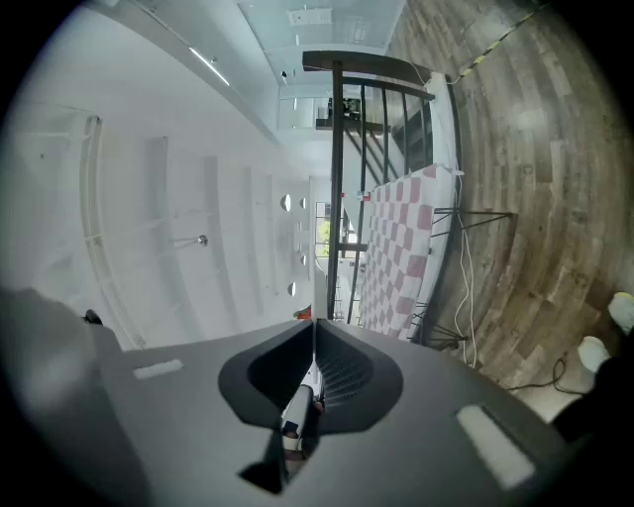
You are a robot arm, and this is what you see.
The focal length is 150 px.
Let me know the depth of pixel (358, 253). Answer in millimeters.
approx. 1266 millimeters
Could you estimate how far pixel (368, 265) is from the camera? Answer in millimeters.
approx. 1092 millimeters
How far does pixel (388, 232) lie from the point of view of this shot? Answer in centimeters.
approx. 73.9 centimeters
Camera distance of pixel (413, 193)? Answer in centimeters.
approx. 49.5 centimeters
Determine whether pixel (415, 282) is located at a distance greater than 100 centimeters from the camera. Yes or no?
no
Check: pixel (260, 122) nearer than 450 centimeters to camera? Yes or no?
yes
